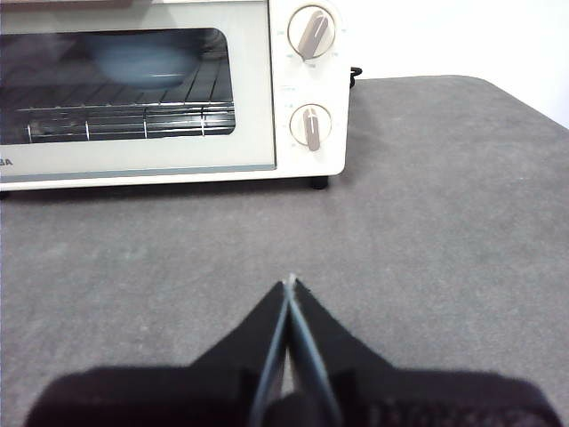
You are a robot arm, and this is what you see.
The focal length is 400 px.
From the camera's viewpoint, the farther of point (248, 132) and point (530, 119) is point (530, 119).
The range from the camera to point (413, 165) is 45.5 cm.
From where the picture was taken, point (262, 205) is about 38.3 cm away.
The estimated depth of point (4, 216) from the camera is 36.2 cm.
In camera coordinates, point (354, 215) has a depth of 37.0 cm.
Point (276, 53) sits 31.3 cm from the camera.
